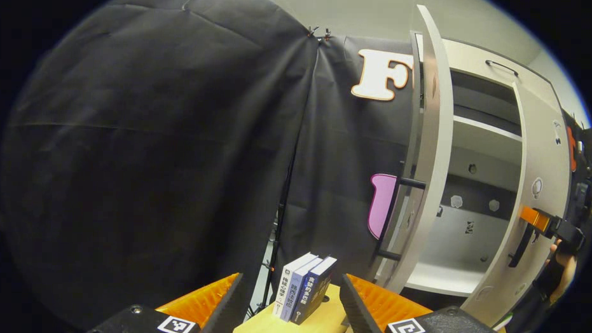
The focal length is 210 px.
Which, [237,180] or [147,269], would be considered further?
[237,180]

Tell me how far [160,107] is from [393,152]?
720 mm

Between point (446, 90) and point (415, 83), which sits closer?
point (446, 90)

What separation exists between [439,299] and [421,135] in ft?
2.111

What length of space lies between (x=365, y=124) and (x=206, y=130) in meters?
0.562

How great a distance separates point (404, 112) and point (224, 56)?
626 mm

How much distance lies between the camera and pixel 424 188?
17.8cm

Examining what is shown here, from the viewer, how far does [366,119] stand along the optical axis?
733 millimetres

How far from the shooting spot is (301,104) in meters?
0.735

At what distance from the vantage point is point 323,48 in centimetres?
85.0

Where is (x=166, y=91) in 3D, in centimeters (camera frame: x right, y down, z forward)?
(-27.2, -19.3, 34.4)

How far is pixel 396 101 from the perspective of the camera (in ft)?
2.194

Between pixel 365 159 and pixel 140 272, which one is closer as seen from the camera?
pixel 140 272

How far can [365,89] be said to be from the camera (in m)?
0.732

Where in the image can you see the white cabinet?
(474, 211)

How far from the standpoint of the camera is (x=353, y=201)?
29.60 inches

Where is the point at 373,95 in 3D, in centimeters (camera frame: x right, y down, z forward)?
(29.9, -32.6, 71.4)

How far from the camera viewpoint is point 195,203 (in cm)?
47.3
